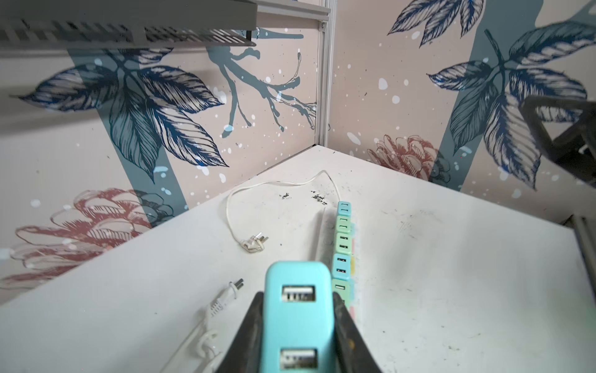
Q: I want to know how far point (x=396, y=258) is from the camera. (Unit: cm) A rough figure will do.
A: 40 centimetres
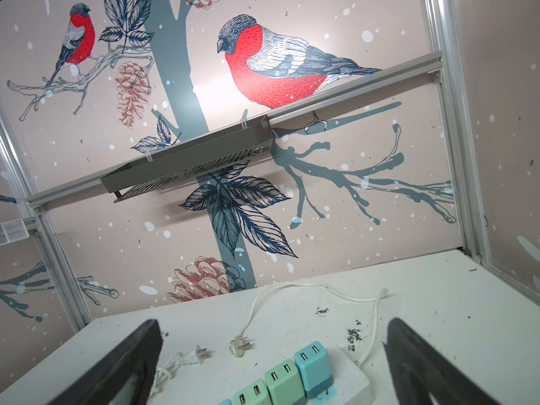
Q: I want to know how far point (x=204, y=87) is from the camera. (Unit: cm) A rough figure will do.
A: 62 centimetres
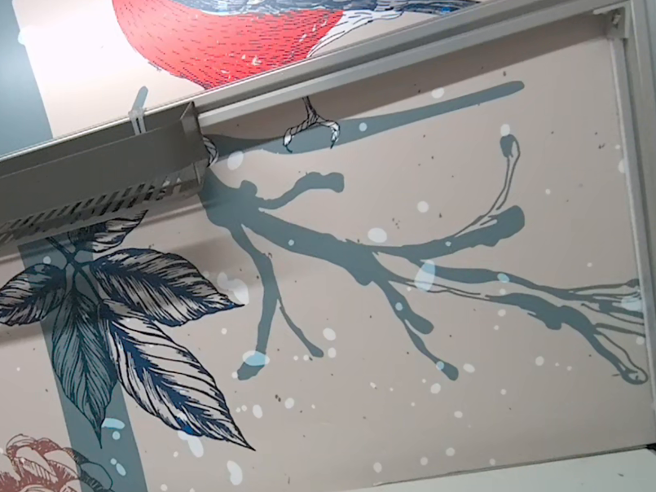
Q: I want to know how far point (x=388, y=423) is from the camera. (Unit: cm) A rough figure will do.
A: 65 centimetres
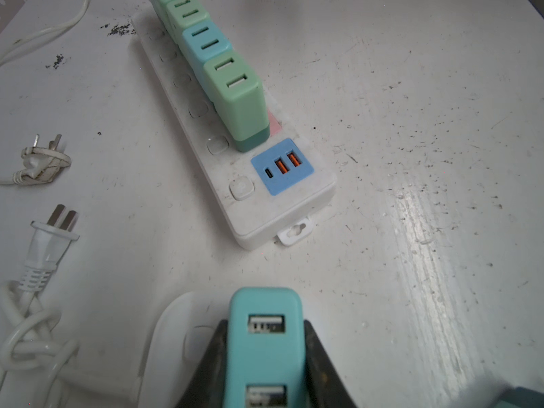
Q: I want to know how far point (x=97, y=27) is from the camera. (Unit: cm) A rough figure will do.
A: 31 centimetres
